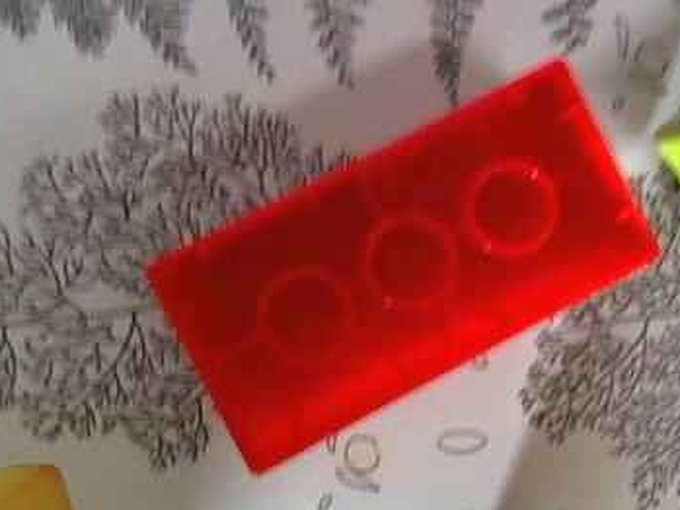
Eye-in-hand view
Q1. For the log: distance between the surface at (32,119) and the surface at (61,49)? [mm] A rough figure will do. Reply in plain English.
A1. 12 millimeters or so.

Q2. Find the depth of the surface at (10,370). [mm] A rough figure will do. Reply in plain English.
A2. 124 millimeters, roughly.

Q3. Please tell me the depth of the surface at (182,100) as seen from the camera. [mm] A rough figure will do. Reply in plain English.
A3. 123 millimeters or so.

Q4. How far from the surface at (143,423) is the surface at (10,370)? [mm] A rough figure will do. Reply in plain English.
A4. Roughly 22 millimeters.

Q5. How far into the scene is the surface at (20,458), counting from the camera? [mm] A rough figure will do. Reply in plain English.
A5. Its depth is about 124 millimeters.

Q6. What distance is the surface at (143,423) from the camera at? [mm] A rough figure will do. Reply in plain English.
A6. Depth: 124 millimeters.

